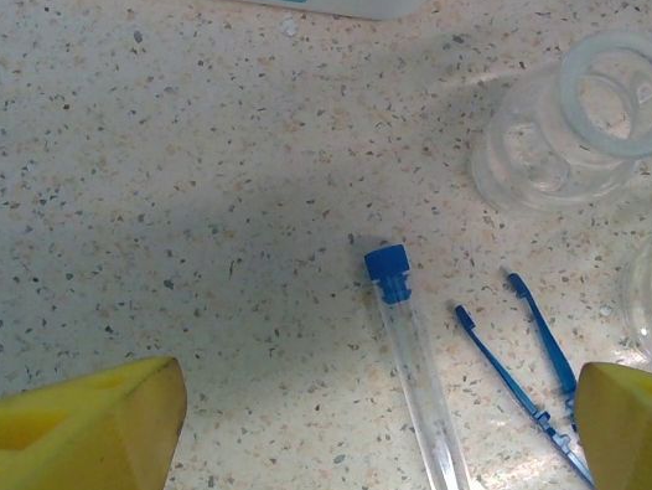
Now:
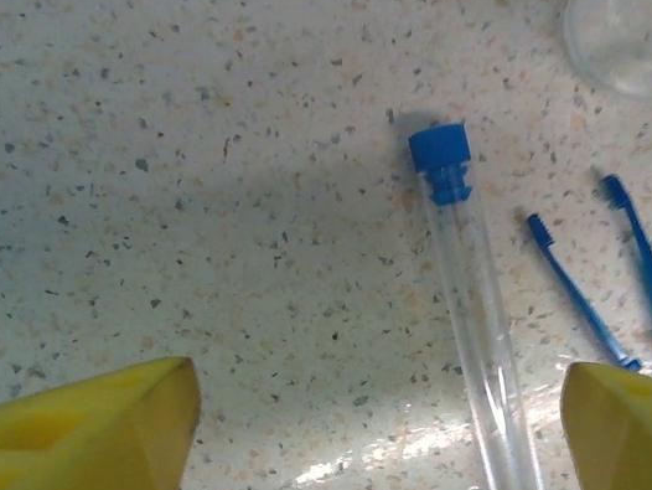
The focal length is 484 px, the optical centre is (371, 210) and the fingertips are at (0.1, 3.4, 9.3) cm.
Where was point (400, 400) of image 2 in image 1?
[370, 456]
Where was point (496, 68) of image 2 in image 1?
[426, 200]
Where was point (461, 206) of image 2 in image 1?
[405, 303]
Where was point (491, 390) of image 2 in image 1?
[439, 443]
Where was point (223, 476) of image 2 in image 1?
out of view
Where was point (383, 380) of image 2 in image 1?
[356, 440]
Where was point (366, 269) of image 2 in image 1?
[339, 354]
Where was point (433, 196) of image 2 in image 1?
[384, 297]
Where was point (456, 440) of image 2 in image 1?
[414, 486]
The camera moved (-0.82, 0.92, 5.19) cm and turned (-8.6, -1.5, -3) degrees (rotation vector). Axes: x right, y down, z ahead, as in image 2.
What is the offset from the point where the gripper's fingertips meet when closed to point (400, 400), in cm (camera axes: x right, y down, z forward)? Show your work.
In image 1: (370, 456)
Lens distortion: small
With the camera's turn undone = (370, 456) rotated by (8.6, 1.5, 3) degrees = (372, 370)
Shift in y = 370 − 400 = -30 px
Pixels from centre = 370 − 210 = 160 px
Depth = (focal length × move down − pixels from centre × move ahead) ÷ shift = (484 × 0.92 − 160 × 5.19) ÷ (-30) = (445.28 − 830.4) ÷ (-30) = -385.12 ÷ (-30) = 12.8 cm
Right of the camera = (x − centre x) × depth ÷ focal length = (400 − 371) × 12.8 ÷ 484 = 0.8 cm
Down from the camera = (y − centre y) × depth ÷ focal length = (400 − 210) × 12.8 ÷ 484 = 5.0 cm
From the fingertips = (right, down, depth) − fingertips = (0.8, 5.0, 12.8) − (0.1, 3.4, 9.3) = (0.7, 1.6, 3.5) cm
If I closed now, would that point be between the fingertips? no
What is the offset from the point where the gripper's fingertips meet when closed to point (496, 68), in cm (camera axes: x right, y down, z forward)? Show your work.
In image 1: (426, 200)
Lens distortion: small
With the camera's turn undone = (426, 200) rotated by (8.6, 1.5, 3) degrees = (442, 130)
Shift in y = 130 − 68 = 62 px
Pixels from centre = 130 − 210 = -80 px
Depth = (focal length × move down − pixels from centre × move ahead) ÷ shift = (484 × 0.92 − (-80) × 5.19) ÷ 62 = (445.28 − (-415.2)) ÷ 62 = 860.48 ÷ 62 = 13.9 cm
Right of the camera = (x − centre x) × depth ÷ focal length = (496 − 371) × 13.9 ÷ 484 = 3.6 cm
Down from the camera = (y − centre y) × depth ÷ focal length = (68 − 210) × 13.9 ÷ 484 = -4.1 cm
From the fingertips = (right, down, depth) − fingertips = (3.6, -4.1, 13.9) − (0.1, 3.4, 9.3) = (3.5, -7.5, 4.6) cm
If I closed now, would that point be between the fingertips? no
